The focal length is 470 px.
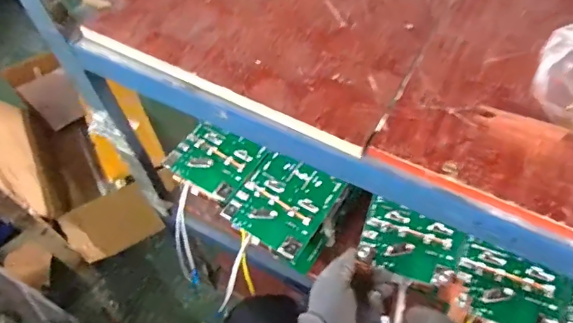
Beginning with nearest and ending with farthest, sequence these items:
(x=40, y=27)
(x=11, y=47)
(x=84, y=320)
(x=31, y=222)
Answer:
1. (x=40, y=27)
2. (x=31, y=222)
3. (x=84, y=320)
4. (x=11, y=47)

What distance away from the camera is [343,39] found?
462 millimetres

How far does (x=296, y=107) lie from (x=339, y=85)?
0.05 meters

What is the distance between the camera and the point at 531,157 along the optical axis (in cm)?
36.8

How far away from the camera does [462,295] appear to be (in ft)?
1.87

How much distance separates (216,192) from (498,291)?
1.283 feet

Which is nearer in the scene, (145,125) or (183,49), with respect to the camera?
(183,49)

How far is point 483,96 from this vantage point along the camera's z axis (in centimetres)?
40.7

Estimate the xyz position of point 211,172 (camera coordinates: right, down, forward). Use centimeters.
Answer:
(-11.0, 1.6, 70.9)

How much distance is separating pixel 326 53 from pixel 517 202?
219 millimetres

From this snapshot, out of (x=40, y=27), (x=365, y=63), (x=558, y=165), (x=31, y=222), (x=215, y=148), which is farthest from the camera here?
(x=31, y=222)

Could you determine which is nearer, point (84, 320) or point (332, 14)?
point (332, 14)

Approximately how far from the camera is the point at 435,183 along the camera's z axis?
1.238 feet

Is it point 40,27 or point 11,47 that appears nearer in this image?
point 40,27

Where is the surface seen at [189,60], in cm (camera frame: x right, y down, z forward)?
(-9.3, -9.7, 45.5)

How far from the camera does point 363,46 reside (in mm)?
455

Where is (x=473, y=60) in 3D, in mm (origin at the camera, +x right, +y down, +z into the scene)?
(177, -96, 433)

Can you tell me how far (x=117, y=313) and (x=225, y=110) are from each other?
1.09 meters

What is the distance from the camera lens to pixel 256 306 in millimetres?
666

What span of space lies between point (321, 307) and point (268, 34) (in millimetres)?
320

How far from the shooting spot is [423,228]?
0.63 m

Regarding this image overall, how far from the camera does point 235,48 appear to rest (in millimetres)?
466

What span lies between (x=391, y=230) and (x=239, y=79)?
1.033 feet
